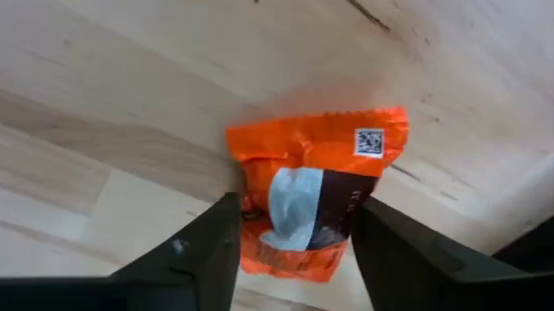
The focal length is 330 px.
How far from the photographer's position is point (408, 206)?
5.41 inches

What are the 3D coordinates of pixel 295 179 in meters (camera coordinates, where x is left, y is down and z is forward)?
(-0.005, 0.006, 0.090)

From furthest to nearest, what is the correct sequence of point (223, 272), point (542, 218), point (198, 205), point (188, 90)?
point (542, 218), point (198, 205), point (188, 90), point (223, 272)

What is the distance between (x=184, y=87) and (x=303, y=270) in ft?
0.222

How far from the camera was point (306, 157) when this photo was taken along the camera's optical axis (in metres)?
0.089

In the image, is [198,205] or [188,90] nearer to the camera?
[188,90]

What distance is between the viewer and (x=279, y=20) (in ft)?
0.287

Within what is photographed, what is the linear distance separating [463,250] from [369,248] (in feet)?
0.085

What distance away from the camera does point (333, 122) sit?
0.291 feet

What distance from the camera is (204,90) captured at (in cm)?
9.8

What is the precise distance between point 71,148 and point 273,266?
0.076 meters

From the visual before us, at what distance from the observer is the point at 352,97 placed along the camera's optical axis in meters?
0.103

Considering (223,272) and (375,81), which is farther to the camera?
(375,81)

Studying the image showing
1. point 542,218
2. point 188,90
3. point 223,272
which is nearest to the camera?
point 223,272

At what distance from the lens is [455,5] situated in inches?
3.49

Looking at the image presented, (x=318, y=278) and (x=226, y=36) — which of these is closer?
(x=226, y=36)

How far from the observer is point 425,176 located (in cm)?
12.7

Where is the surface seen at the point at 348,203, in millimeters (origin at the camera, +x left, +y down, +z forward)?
(-20, 14, 94)

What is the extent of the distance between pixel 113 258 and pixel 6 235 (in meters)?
0.041

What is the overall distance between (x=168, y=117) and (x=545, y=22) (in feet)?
0.371

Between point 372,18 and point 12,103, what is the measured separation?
0.106 metres

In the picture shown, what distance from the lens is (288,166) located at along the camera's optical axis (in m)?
0.092

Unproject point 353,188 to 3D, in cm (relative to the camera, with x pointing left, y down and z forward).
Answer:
(-2.1, 0.9, 9.1)
